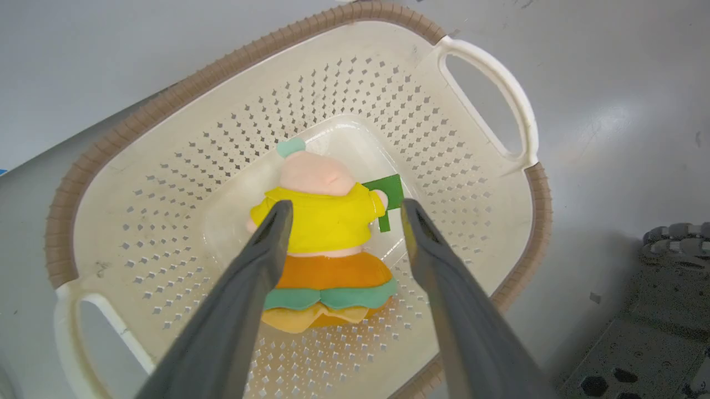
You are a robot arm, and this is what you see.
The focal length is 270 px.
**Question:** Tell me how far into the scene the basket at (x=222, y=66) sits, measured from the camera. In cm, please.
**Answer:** around 17.7 centimeters

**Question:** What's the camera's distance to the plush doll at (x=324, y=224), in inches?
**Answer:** around 9.5 inches

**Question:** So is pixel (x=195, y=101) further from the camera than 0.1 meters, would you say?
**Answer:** yep

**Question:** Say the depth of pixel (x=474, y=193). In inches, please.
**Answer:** around 9.8 inches

